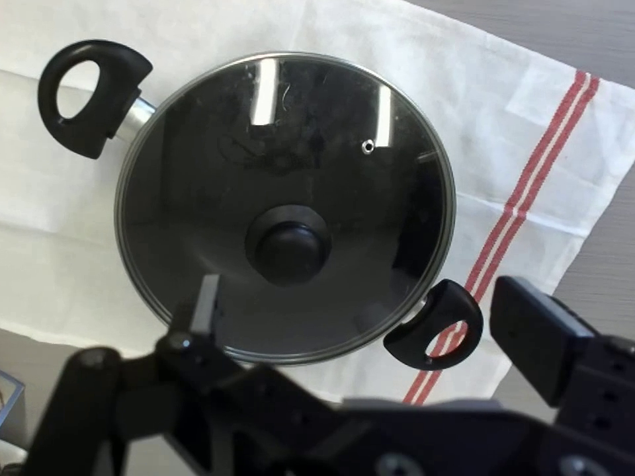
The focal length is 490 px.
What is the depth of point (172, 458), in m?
0.62
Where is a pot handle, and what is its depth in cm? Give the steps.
Position in the image: (436, 327)
Edge pixels: (408, 365), (473, 298)
Span in the image = √((473 − 408)² + (365 − 298)²) = 93 px
Physical span ≈ 7.9 cm
Distance from the camera = focal length × physical span / span in the image = 490 × 7.9 / 93 = 41.6 cm
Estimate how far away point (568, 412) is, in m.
0.09
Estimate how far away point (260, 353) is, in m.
0.40
